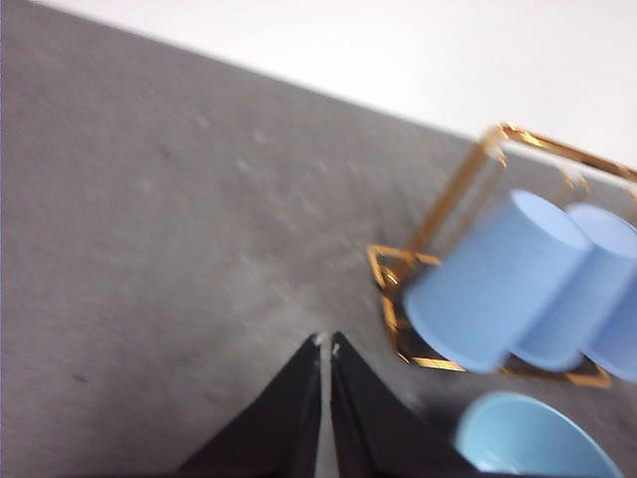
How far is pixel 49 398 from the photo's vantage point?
0.243m

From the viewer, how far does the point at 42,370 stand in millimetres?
252

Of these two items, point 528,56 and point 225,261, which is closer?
point 225,261

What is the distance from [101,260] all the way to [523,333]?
0.299 metres

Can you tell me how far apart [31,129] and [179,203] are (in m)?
0.143

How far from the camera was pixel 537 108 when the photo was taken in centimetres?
75.0

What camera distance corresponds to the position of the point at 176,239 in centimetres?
36.2

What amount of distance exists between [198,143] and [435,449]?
446 mm

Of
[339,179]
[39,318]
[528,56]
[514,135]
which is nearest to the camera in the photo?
[39,318]

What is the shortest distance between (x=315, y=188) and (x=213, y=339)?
0.754 ft

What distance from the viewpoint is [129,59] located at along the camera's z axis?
0.547 meters

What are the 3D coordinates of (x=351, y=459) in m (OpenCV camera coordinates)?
(0.005, 0.043, 0.089)

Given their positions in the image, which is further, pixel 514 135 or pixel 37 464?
pixel 514 135

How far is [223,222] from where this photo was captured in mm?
396

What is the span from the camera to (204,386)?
0.919ft

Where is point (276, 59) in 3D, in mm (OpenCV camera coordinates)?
(-72, -261, 656)

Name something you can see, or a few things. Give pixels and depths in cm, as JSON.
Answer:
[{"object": "rack", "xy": [450, 199], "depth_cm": 33.9}, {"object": "bowl", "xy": [532, 438], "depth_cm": 29.9}]

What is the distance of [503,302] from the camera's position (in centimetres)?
28.6
